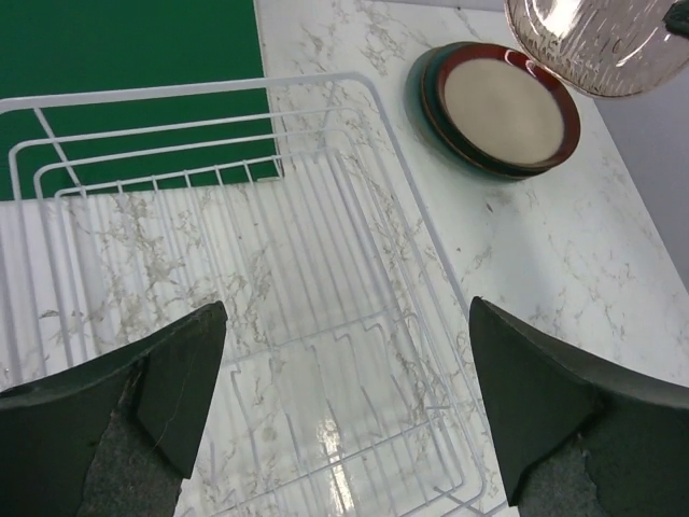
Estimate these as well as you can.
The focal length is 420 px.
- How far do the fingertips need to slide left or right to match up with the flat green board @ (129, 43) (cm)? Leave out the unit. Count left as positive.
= 21.8
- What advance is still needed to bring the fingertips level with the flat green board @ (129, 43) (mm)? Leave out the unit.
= 351
